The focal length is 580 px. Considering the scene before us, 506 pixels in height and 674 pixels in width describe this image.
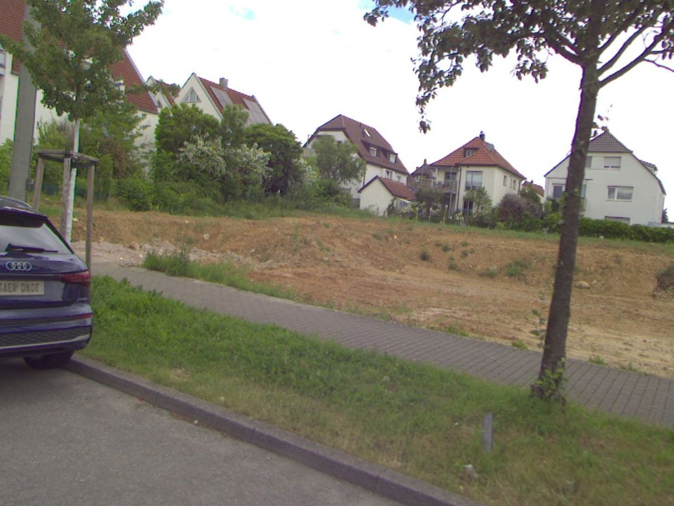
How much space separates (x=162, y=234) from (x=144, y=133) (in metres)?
21.3

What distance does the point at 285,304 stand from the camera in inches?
363

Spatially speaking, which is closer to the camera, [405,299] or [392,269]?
[405,299]

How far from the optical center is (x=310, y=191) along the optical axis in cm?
4749

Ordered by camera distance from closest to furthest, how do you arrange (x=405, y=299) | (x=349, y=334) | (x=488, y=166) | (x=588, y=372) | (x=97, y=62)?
1. (x=588, y=372)
2. (x=349, y=334)
3. (x=97, y=62)
4. (x=405, y=299)
5. (x=488, y=166)

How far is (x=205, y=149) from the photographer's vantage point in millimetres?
35947

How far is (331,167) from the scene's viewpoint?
5877 cm

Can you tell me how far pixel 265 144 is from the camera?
43851 mm

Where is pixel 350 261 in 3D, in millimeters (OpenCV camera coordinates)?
(477, 273, 19650)

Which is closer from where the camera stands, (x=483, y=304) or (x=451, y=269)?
(x=483, y=304)

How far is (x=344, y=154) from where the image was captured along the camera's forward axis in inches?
2319

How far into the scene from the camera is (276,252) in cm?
2024

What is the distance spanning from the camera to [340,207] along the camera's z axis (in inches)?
1825

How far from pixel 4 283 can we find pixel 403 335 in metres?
4.95

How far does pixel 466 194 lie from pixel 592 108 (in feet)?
191

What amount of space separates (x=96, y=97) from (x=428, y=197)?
49.3 meters

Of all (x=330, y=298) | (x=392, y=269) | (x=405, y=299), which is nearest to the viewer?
(x=330, y=298)

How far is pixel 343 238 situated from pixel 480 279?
567cm

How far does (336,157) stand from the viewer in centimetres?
5848

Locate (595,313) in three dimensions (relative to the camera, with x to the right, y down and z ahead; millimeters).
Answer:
(6228, 1400, 13885)

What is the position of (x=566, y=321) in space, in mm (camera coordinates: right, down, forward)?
(1778, 513, 4476)

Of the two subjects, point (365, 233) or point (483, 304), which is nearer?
point (483, 304)

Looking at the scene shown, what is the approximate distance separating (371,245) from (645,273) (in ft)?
32.7
